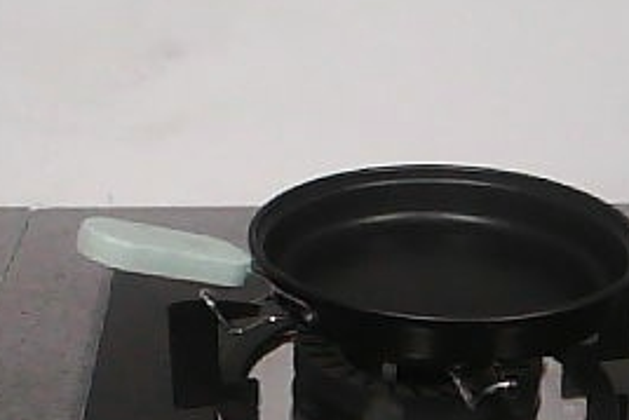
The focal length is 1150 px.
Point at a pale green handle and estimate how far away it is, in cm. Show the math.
Pixel: (163, 252)
Endpoints: (77, 238), (249, 266)
Size in the image = √((249 - 77)² + (266 - 238)²) = 174 px
Actual size ≈ 6.2 cm
Depth = focal length · actual size / size in the image = 1150 · 6.2 / 174 = 41.0 cm
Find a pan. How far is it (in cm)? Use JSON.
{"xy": [418, 263], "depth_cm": 53.3}
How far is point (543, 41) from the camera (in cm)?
73.7
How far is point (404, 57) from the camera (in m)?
0.732
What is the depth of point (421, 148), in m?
0.761
